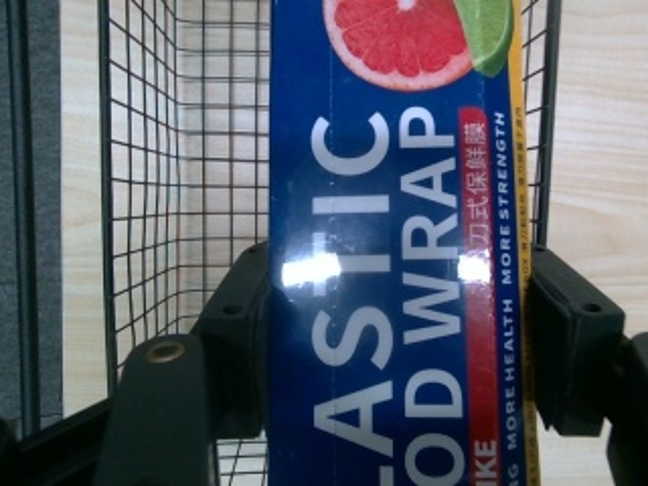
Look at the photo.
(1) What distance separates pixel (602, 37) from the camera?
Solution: 218 mm.
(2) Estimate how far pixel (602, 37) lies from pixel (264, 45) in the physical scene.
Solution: 173 mm.
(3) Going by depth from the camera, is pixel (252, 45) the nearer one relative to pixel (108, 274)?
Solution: No.
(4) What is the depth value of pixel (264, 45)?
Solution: 214 mm.
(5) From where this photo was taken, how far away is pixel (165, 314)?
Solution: 224 mm.
